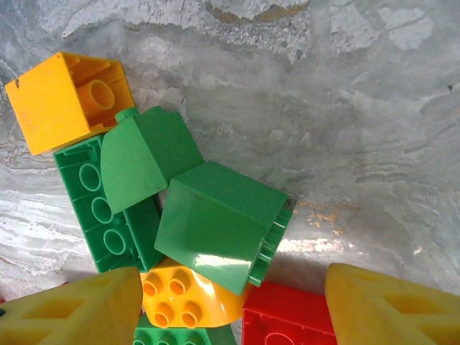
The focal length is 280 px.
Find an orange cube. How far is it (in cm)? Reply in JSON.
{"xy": [68, 100], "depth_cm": 10.8}
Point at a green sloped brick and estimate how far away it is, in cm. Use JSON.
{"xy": [148, 158], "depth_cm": 10.0}
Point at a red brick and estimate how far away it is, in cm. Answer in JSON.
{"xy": [288, 320], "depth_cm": 10.5}
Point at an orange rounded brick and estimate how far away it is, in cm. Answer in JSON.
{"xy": [180, 297], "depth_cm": 12.8}
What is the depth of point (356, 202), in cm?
10.8
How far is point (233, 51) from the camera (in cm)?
11.1
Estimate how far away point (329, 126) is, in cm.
10.5
